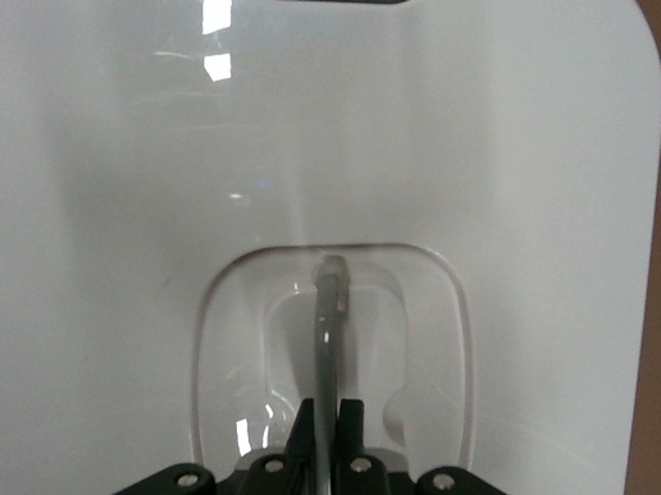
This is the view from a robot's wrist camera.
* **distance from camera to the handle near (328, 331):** 5 inches
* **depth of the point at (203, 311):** 6 inches
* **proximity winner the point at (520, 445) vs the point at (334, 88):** The point at (334, 88)
